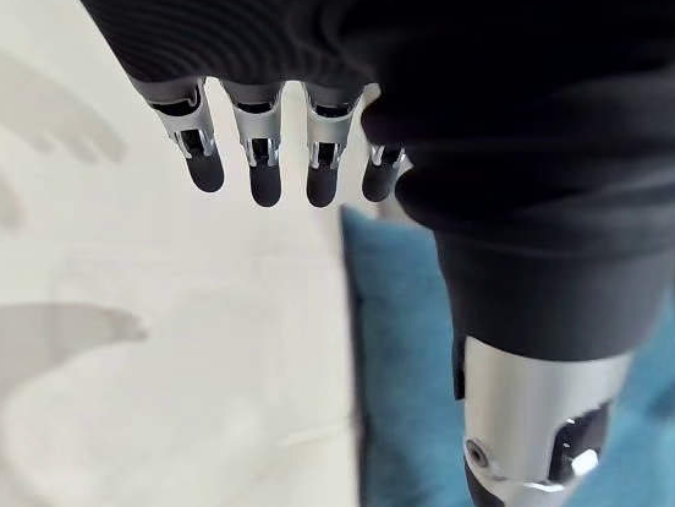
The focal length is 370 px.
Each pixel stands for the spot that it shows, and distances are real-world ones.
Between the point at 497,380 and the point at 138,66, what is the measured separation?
99 millimetres

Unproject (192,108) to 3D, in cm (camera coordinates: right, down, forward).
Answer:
(-4.9, -4.9, 12.4)

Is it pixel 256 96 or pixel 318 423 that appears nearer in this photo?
pixel 256 96

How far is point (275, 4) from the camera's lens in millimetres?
59

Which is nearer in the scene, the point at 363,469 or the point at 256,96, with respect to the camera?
the point at 256,96

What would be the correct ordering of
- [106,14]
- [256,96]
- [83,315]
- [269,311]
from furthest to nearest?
1. [269,311]
2. [83,315]
3. [256,96]
4. [106,14]

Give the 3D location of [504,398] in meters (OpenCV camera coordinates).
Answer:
(0.029, 0.025, 0.065)

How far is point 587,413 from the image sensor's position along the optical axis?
62mm

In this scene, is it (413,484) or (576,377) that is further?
(413,484)

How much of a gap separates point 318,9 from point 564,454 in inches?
3.34

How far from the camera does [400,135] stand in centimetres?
6.1

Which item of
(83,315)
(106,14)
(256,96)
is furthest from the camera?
(83,315)

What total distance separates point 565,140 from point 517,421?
0.157ft

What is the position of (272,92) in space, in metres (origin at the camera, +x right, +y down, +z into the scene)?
(-0.022, -0.053, 0.122)

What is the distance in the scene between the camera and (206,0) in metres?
0.062

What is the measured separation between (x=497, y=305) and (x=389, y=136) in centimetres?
3.3

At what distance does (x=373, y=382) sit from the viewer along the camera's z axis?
433 mm

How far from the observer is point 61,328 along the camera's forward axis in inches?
7.68

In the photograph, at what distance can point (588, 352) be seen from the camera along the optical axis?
0.185 ft

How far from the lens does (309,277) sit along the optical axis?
38.5cm

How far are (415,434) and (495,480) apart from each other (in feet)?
1.231

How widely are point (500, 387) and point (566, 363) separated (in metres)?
0.012

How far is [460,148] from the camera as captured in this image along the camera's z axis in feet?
0.183
